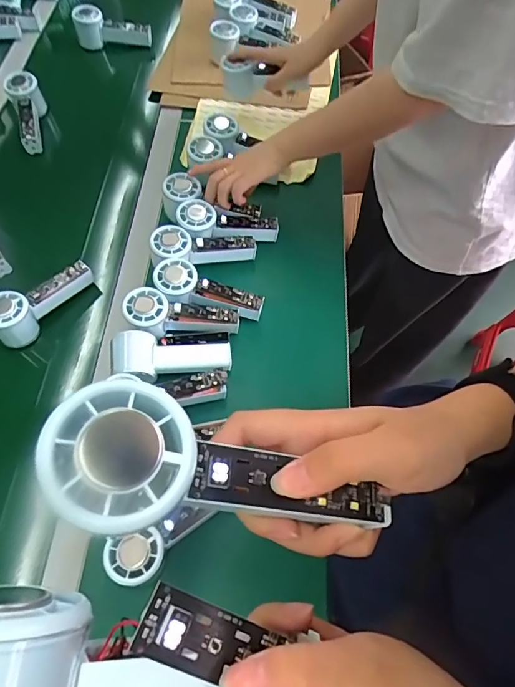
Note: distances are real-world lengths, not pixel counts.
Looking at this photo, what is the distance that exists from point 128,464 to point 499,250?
65.1cm

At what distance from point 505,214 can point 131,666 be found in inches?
25.30

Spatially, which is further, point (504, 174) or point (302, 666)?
point (504, 174)

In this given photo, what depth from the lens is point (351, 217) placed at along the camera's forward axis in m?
1.166

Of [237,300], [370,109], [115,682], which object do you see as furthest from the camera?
[237,300]

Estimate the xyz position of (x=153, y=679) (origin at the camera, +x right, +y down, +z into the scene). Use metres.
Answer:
(-0.037, 0.118, 0.158)

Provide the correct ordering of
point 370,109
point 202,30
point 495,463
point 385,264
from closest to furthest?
1. point 495,463
2. point 370,109
3. point 202,30
4. point 385,264

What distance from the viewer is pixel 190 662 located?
0.538 feet

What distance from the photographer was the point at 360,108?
1.686ft

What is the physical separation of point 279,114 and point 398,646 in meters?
0.800

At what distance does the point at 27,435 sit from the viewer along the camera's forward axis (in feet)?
2.372

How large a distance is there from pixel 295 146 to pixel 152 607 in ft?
1.836

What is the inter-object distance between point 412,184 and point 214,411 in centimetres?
41.6

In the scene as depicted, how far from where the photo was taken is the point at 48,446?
16.2cm

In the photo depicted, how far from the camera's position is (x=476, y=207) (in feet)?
1.873

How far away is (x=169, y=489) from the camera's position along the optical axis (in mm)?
169

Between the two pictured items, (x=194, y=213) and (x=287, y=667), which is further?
(x=194, y=213)

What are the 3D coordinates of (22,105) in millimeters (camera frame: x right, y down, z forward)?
(-399, -404, 765)

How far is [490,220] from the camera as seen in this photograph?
0.589 m

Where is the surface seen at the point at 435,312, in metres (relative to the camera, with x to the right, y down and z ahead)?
(0.306, -0.053, 0.776)

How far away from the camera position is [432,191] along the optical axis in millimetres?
595

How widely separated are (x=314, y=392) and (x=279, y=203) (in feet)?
1.000
